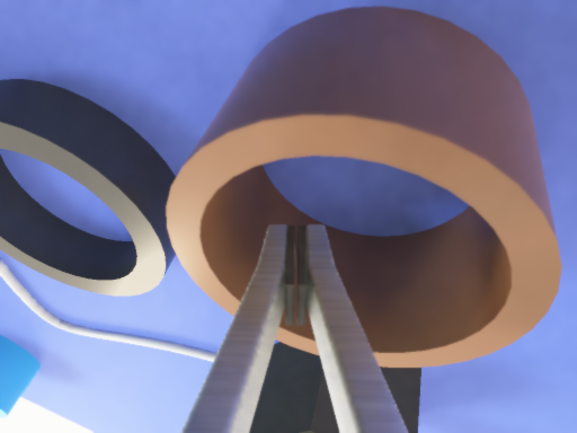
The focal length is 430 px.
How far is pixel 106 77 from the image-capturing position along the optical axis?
144 mm

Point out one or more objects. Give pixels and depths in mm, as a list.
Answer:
- box [309,399]: 190 mm

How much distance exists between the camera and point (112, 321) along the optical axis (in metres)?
0.296

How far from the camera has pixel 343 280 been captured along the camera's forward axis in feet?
0.504

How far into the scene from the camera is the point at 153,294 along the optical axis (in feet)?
0.822

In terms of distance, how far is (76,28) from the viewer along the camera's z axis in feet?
0.439

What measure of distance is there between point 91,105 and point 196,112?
0.129 ft

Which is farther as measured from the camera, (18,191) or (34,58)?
(18,191)

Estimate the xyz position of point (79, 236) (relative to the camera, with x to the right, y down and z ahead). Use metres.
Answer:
(-0.104, 0.010, 0.217)

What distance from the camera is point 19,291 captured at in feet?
0.940

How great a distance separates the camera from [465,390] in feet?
0.777

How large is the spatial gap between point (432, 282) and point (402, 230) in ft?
0.089

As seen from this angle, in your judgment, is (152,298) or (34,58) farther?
(152,298)

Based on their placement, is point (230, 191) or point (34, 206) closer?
point (230, 191)

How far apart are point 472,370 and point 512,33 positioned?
0.173 meters

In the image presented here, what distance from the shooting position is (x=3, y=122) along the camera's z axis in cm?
13.8

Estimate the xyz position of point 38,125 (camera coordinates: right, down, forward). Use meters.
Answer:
(-0.080, -0.029, 0.140)

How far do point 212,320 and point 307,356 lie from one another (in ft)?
0.225
